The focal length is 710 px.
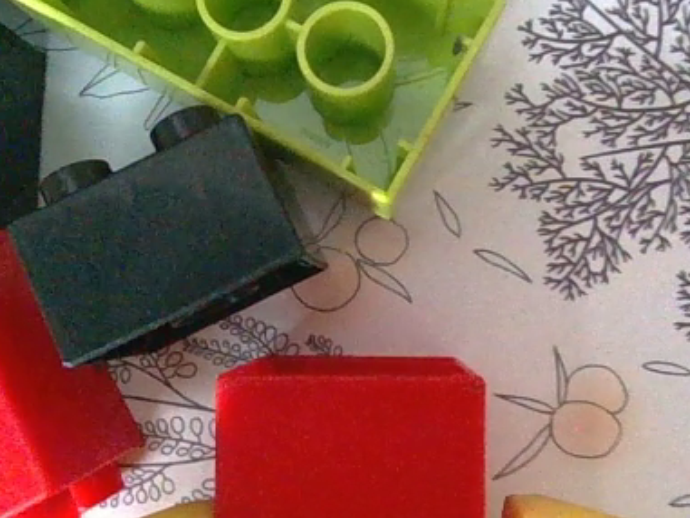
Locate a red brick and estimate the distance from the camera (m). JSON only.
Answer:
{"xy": [350, 500], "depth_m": 0.080}

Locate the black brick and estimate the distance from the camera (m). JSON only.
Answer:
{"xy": [153, 258], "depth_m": 0.084}

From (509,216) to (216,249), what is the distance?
5.1 centimetres

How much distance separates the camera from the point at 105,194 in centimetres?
8.5

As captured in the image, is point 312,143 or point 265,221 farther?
point 312,143

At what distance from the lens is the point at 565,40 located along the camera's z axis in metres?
0.115

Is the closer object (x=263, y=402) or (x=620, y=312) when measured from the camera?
(x=263, y=402)

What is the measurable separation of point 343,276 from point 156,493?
0.046 m

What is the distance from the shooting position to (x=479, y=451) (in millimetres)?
80

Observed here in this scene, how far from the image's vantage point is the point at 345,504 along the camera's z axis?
0.080 m

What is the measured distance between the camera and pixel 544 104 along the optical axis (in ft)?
0.375

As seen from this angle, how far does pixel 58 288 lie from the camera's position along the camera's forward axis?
85mm

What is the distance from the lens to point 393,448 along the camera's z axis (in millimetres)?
81

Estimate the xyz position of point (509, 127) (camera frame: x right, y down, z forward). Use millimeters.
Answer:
(27, -21, 114)

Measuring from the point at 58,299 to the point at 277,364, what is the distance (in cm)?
3.0

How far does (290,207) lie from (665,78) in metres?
0.067

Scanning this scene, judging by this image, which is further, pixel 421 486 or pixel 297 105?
pixel 297 105

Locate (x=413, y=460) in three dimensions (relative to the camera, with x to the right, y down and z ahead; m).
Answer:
(0.008, 0.023, 0.080)

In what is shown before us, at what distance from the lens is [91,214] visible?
3.34 inches
